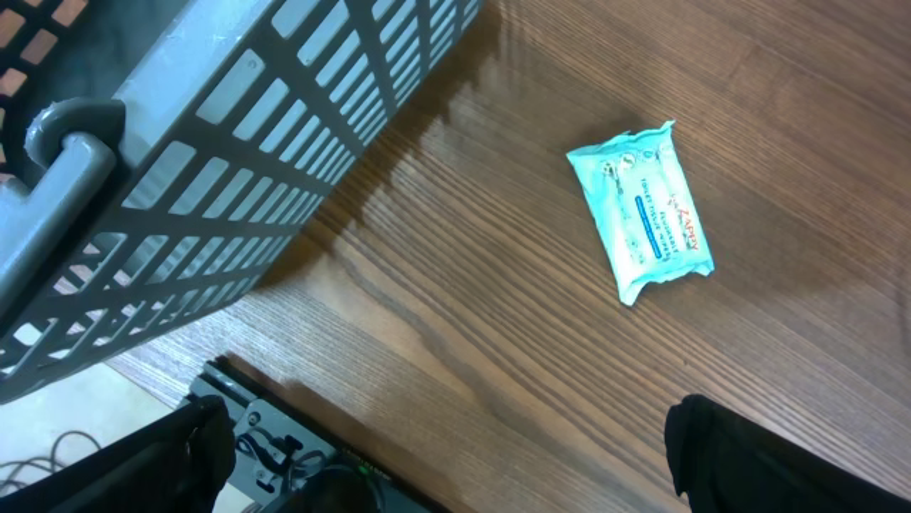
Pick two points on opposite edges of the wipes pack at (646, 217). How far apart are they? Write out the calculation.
Actual size ≈ 11.5 cm
Opposite edges: (619, 135), (667, 280)
Size in the image = √((667 - 619)² + (280 - 135)²) = 153 px
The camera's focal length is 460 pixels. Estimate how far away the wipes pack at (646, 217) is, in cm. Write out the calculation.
Distance = focal length · actual size / size in the image = 460 · 11.5 / 153 = 34.6 cm
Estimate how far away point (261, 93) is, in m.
0.159
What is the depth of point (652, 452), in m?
0.369
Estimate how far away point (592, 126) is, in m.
0.376
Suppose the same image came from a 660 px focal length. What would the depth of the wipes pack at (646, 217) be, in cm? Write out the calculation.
Distance = focal length · actual size / size in the image = 660 · 11.5 / 153 = 49.6 cm
